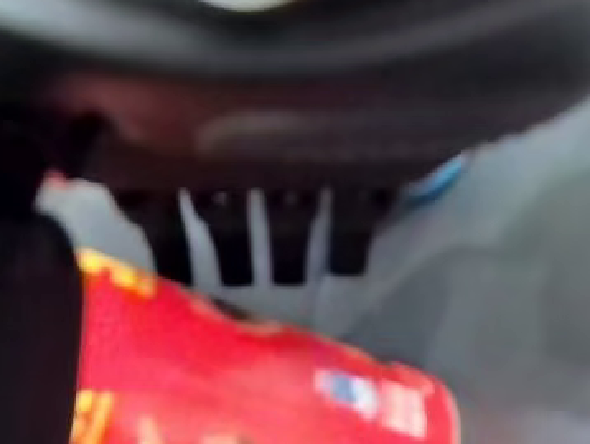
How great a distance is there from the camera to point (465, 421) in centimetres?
14.4

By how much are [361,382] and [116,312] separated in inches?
2.85

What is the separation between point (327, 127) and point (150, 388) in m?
0.091

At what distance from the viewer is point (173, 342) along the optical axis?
130mm

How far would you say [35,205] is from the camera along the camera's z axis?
68mm

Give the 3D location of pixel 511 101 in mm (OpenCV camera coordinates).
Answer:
(25, -14, 61)

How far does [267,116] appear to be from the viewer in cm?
6.1

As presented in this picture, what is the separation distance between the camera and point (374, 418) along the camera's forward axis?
0.135 metres

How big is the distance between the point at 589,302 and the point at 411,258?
9.3 centimetres

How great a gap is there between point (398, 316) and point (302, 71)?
0.166 metres

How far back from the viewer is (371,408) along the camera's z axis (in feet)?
0.449

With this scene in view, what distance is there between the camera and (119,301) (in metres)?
0.131

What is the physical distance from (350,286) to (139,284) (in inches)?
5.84

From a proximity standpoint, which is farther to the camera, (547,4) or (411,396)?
(411,396)

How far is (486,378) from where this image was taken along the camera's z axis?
0.142 m

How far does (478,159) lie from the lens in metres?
0.188

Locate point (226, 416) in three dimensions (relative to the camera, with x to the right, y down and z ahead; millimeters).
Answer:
(-18, 52, 125)

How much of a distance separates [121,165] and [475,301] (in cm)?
12.6

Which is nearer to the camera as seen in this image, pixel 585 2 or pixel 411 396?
pixel 585 2

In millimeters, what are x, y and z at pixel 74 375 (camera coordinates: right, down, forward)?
(-38, 26, 81)

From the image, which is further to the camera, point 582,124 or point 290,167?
point 582,124
